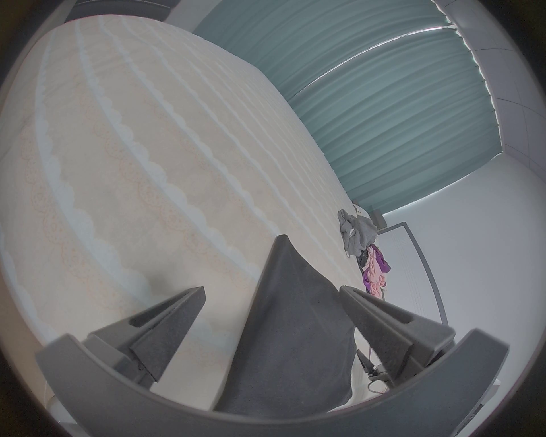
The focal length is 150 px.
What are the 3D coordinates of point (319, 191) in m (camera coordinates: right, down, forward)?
(0.165, -0.096, 0.498)

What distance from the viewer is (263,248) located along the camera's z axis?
0.605ft

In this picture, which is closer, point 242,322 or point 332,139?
point 242,322

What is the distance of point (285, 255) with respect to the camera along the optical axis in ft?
0.635

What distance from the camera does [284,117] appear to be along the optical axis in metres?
0.606

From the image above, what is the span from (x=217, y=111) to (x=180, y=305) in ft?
0.951

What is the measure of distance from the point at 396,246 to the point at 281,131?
56.73 inches

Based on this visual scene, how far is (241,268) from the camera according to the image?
148 millimetres

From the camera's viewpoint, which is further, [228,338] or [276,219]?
[276,219]

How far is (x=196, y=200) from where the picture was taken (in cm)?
13.6

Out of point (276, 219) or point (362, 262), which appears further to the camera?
point (362, 262)

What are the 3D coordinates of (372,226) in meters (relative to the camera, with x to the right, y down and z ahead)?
(0.406, 0.028, 0.528)

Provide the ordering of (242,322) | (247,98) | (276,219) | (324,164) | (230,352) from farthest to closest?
(324,164), (247,98), (276,219), (242,322), (230,352)

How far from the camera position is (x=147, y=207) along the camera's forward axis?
0.096 m

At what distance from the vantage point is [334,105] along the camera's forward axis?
44.11 inches

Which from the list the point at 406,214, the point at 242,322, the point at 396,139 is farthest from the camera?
the point at 406,214

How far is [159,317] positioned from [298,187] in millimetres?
345

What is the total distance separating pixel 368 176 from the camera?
1413mm

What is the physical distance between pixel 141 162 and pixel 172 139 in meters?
0.052

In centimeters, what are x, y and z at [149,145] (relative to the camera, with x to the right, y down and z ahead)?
(-12.2, -7.3, 11.0)

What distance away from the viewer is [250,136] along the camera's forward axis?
0.268 m

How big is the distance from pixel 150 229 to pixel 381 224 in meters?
1.880

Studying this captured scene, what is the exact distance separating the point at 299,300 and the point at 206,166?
206 millimetres
